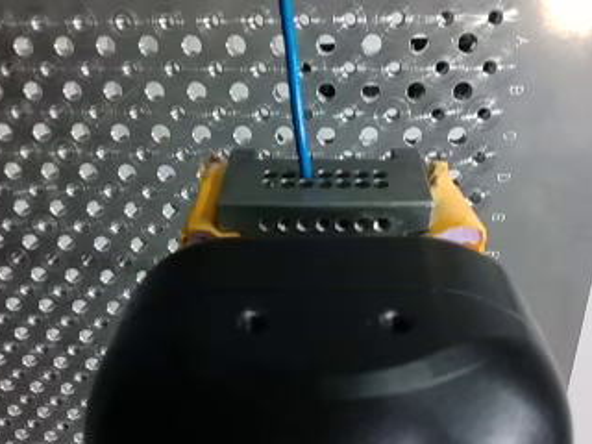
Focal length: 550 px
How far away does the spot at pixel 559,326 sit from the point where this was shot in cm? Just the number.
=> 28.8
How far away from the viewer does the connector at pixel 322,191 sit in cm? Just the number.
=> 11.4
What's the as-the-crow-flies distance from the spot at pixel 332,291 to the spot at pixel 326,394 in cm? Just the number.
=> 1.7
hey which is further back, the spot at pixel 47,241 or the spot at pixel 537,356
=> spot at pixel 47,241
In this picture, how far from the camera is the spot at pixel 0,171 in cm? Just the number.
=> 28.9
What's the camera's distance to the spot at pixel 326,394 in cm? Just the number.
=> 6.1
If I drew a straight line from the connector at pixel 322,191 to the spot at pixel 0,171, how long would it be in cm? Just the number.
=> 23.6
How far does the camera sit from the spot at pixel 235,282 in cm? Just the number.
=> 7.7
